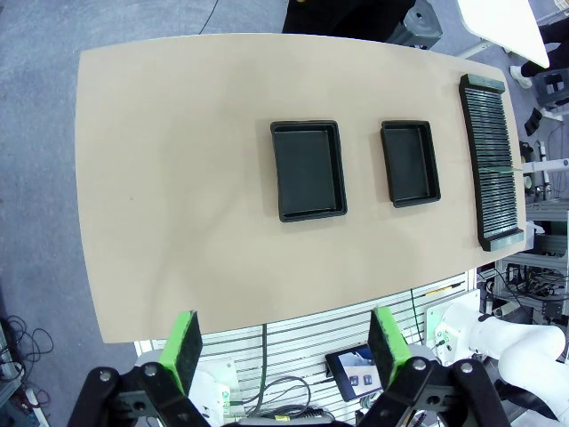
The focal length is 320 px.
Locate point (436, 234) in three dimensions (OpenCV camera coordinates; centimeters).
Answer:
(37.1, 4.2, 72.6)

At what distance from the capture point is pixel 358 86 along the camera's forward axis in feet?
2.166

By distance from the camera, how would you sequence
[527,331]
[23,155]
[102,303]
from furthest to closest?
[23,155] → [527,331] → [102,303]

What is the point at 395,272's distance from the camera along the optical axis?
697 mm

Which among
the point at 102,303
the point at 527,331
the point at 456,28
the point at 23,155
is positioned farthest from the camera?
the point at 456,28

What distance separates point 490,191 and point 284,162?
1.904 feet

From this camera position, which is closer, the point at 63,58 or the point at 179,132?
the point at 179,132

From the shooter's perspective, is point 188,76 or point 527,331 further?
point 527,331

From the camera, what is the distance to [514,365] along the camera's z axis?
56.2 centimetres

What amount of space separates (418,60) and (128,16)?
1.420 m

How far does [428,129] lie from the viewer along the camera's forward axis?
0.680 m

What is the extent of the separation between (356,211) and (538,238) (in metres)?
1.979

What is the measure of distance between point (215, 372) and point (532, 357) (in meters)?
0.771

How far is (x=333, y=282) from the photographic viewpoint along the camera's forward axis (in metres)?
0.656

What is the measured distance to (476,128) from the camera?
0.732 m

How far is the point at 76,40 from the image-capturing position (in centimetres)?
120.3

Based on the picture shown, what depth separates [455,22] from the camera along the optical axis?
6.091 ft

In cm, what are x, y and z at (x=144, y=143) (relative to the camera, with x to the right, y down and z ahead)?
(-26.3, -13.8, 55.0)

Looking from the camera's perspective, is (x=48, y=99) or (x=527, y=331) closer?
(x=527, y=331)

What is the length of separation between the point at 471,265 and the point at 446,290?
0.558 feet

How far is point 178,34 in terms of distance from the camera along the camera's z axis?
4.449 ft

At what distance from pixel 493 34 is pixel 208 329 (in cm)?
123.7

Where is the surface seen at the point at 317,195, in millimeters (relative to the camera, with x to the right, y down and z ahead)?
(67, -45, 642)
